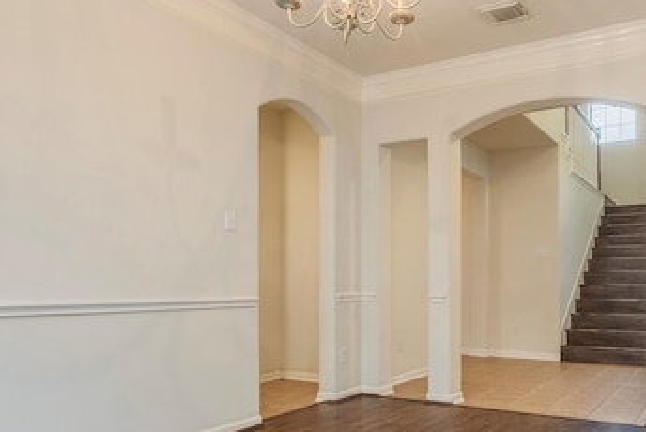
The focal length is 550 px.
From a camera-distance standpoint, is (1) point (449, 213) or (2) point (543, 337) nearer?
(1) point (449, 213)

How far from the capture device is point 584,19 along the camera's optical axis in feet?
12.3

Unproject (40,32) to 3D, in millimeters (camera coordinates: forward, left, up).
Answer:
(3044, 1304, 847)

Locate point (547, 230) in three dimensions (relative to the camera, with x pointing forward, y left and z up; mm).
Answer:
(6862, -2927, -177)

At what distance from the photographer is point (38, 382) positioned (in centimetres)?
285

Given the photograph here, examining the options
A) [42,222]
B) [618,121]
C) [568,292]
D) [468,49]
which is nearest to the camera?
[42,222]

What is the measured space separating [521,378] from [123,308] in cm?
395

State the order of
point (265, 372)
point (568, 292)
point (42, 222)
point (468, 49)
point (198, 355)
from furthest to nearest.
point (568, 292) > point (265, 372) > point (468, 49) > point (198, 355) > point (42, 222)

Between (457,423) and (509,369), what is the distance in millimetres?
2535

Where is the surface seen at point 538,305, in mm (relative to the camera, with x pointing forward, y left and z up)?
(6764, -2792, -1151)

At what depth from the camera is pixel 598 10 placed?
3592 mm

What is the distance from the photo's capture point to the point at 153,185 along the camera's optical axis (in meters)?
3.44

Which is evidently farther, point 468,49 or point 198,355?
point 468,49

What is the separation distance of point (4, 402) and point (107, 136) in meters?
1.40

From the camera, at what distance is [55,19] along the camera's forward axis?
3.11m

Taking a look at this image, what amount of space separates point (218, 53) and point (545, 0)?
7.01ft

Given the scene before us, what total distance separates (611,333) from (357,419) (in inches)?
159

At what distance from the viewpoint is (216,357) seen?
146 inches

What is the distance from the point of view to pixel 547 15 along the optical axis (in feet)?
12.2

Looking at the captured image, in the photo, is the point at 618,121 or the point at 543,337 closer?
the point at 543,337

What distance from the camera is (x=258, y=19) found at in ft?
13.5

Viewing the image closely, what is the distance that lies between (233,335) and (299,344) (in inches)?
80.0

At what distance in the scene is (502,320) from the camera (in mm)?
7083
